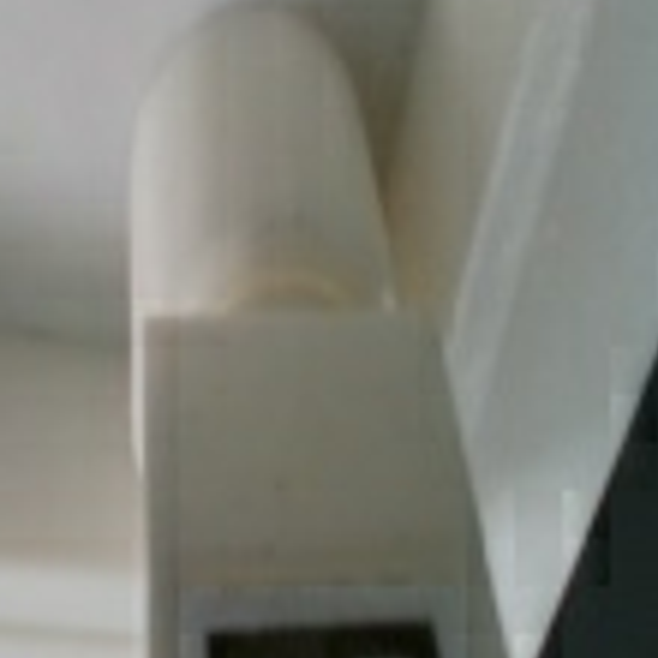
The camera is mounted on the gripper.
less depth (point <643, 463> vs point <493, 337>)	point <493, 337>
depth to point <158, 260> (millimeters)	109
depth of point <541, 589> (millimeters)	133
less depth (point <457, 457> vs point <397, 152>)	point <457, 457>
